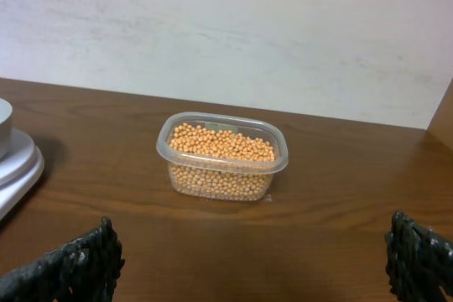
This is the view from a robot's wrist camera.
[request] Would moving right or moving left take the gripper toward the scale at [11, 175]?
[a] right
[b] left
[reply] b
[request] In the direction the gripper is pointing, would moving 5 inches take the fingertips beyond the scale at [11, 175]?
[a] No
[b] Yes
[reply] a
